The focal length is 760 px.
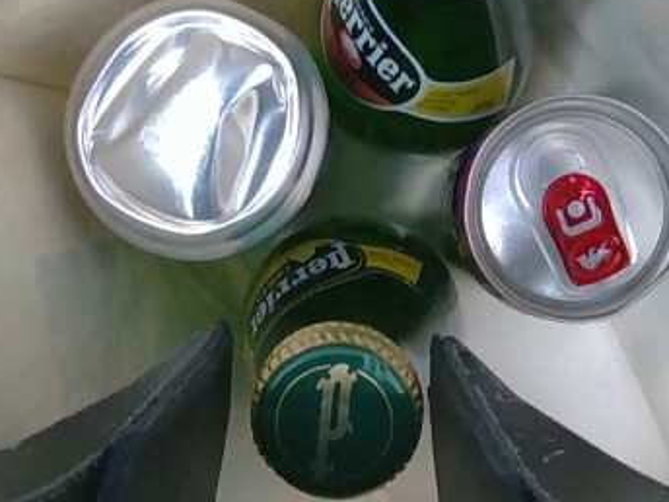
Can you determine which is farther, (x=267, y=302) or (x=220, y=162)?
(x=267, y=302)

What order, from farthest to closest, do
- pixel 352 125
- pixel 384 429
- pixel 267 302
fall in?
pixel 352 125, pixel 267 302, pixel 384 429

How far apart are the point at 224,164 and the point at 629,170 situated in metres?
0.090

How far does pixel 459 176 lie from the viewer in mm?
181

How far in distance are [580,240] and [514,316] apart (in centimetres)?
13.5

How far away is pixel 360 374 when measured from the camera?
12.0 cm

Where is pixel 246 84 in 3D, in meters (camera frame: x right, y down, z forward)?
(-0.018, -0.034, 0.156)

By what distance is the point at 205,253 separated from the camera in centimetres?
16.5

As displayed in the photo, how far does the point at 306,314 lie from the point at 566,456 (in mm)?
88

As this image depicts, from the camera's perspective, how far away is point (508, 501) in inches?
2.84

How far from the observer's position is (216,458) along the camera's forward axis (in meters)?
0.137

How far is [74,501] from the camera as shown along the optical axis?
0.072 meters

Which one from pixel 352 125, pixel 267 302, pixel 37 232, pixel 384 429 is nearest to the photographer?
pixel 384 429

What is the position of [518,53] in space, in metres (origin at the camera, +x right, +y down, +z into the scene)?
(0.046, -0.049, 0.189)

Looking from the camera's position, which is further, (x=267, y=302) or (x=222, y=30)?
(x=267, y=302)

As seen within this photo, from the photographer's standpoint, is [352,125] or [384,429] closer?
[384,429]

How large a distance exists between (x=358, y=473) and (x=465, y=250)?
7.4 cm

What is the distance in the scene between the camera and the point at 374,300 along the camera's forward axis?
6.72 inches

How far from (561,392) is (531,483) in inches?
9.44

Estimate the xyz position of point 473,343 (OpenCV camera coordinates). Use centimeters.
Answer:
(5.6, 3.7, 30.2)

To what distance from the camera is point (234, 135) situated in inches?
6.19

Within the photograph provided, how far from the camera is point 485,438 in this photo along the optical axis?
0.297ft

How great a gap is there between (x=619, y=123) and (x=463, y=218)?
4.1 cm
